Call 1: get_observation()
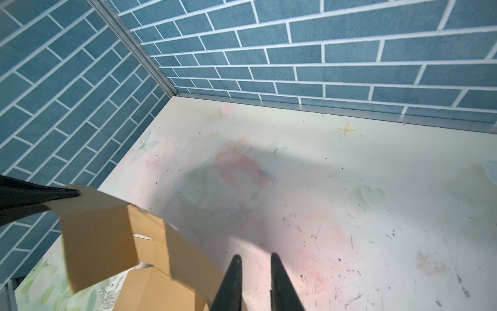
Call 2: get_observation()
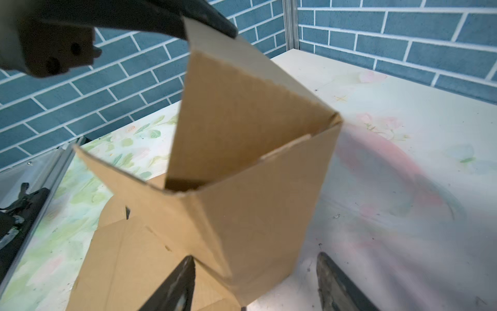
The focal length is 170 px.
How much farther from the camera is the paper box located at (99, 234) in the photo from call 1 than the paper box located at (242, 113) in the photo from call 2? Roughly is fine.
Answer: 10 centimetres
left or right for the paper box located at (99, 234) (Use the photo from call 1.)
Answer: left
